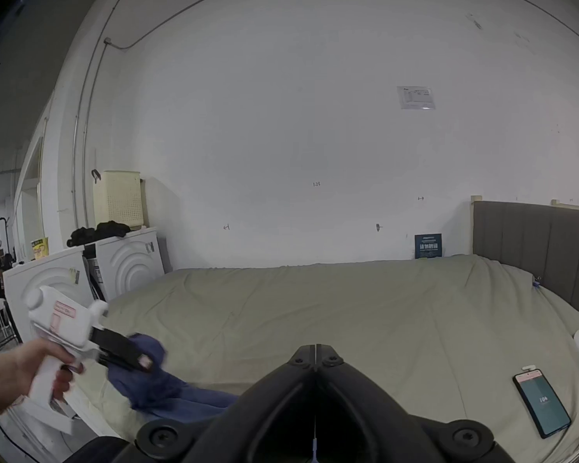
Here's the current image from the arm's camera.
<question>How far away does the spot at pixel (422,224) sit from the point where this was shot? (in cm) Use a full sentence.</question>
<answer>From the viewpoint of this photo, the spot at pixel (422,224) is 114.6 cm away.</answer>
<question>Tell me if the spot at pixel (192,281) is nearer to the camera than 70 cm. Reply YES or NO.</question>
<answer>NO.</answer>
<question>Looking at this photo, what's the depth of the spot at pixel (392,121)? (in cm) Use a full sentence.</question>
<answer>Seen from the camera, the spot at pixel (392,121) lies at a depth of 111.8 cm.</answer>
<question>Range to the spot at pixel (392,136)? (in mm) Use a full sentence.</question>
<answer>Seen from the camera, the spot at pixel (392,136) lies at a depth of 1133 mm.</answer>
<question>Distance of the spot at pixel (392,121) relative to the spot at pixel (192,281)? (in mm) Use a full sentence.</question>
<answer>The 3D distance between the spot at pixel (192,281) and the spot at pixel (392,121) comes to 1483 mm.</answer>
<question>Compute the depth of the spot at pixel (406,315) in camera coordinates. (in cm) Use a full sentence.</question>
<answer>The spot at pixel (406,315) sits 53.8 cm from the camera.</answer>
